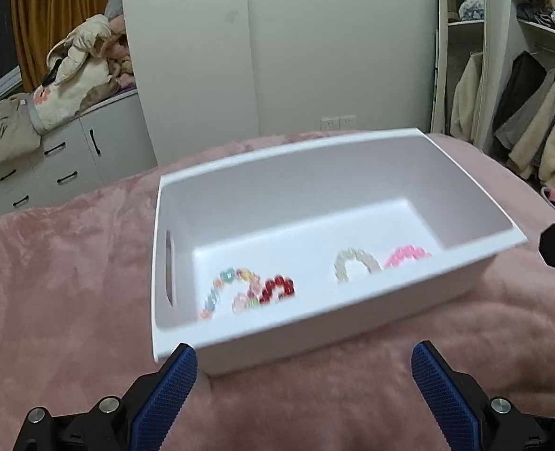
**Quick one: depth of pixel [216, 141]? Report lengths in cm. Just the number.**
99.8

**dist pixel [307, 117] to pixel [216, 141]? Report lengths in cm. Just the number.**
39.3

**Work out how far pixel [307, 117] is from the camera's viewpoint. Report lengths in cm. Just the number.**
114.2

**distance from camera to pixel [392, 76]? Report lengths in cm. Just the number.**
107.9

**So which is further, pixel [458, 343] or pixel [484, 161]?**
pixel [484, 161]

**Tell me if pixel [290, 277] is beyond 70 cm from the camera. Yes or no?**
No

**Along the viewing direction, how far away is pixel [360, 92]? Report lengths in cm. Just the number.**
111.4

